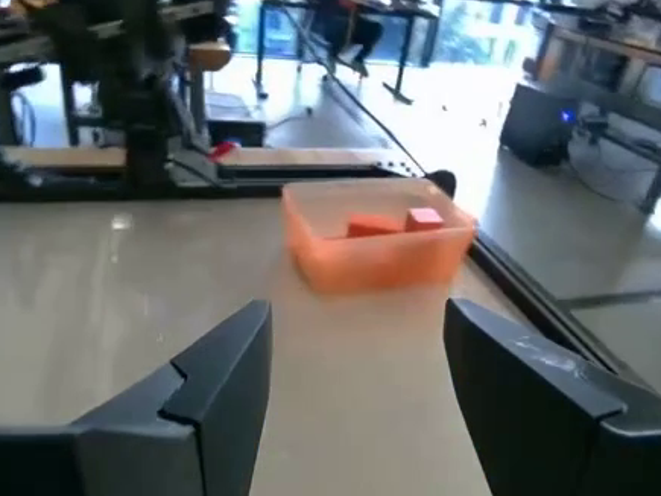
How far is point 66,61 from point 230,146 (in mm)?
280

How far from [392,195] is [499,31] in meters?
4.388

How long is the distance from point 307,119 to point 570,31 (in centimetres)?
197.3

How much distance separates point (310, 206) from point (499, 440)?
46.8cm

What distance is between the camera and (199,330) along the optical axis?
419mm

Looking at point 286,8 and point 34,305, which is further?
point 286,8

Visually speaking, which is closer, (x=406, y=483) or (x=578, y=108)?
(x=406, y=483)

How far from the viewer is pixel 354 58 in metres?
4.083

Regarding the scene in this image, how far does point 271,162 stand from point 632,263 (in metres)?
2.267

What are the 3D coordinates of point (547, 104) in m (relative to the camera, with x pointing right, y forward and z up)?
(1.441, 3.247, 0.955)

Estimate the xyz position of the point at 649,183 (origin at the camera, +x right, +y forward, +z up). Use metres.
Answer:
(2.045, 3.143, 0.415)

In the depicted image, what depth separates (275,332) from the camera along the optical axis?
43.0cm

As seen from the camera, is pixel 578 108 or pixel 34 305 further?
pixel 578 108

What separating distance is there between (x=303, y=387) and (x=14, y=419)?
0.199 meters

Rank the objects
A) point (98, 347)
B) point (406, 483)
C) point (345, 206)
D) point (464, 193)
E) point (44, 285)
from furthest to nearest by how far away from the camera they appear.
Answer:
point (464, 193)
point (345, 206)
point (44, 285)
point (98, 347)
point (406, 483)

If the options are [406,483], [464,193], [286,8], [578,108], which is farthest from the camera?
[286,8]

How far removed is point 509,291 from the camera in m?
0.515

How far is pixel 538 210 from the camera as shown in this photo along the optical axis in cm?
277.9

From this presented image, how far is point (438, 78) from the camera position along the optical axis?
175.89 inches

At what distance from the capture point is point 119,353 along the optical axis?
0.386 m

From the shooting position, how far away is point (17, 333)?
39.1 centimetres

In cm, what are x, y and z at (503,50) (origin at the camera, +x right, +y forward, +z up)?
(154.4, 435.4, 175.9)

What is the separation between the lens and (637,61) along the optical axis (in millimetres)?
3438
